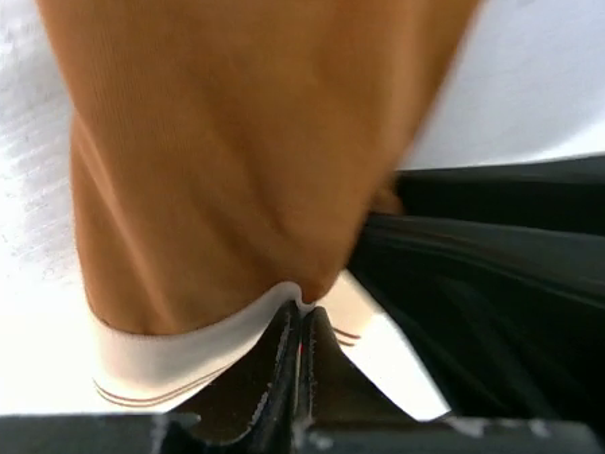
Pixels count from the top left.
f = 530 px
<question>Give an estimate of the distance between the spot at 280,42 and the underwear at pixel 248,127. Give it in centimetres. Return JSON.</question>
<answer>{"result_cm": 1.8}</answer>
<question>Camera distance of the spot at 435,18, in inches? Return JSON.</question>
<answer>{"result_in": 4.8}</answer>
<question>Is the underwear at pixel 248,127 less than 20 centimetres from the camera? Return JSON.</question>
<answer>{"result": true}</answer>
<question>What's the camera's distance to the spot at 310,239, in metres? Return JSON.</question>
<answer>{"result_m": 0.126}</answer>
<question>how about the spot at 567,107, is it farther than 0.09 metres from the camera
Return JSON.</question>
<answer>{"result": true}</answer>
